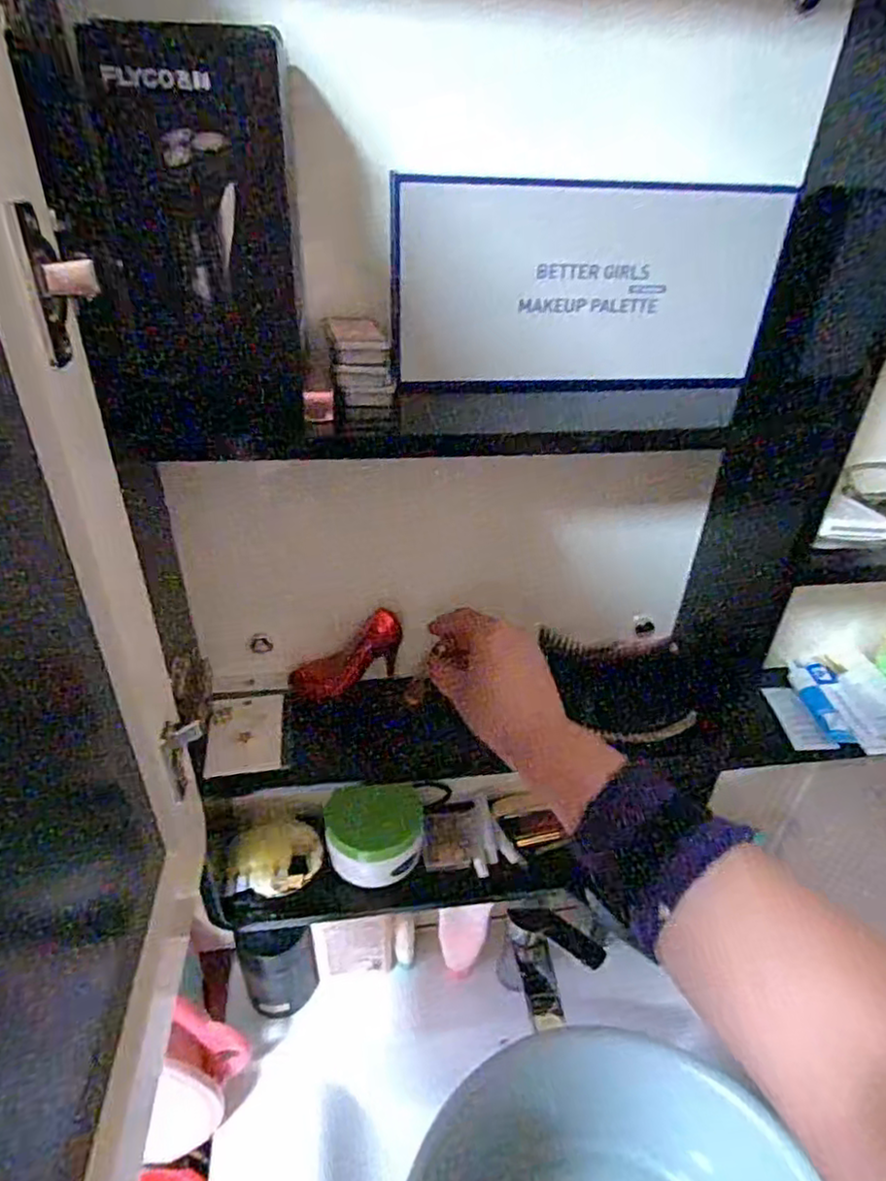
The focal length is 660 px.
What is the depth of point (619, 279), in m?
0.399
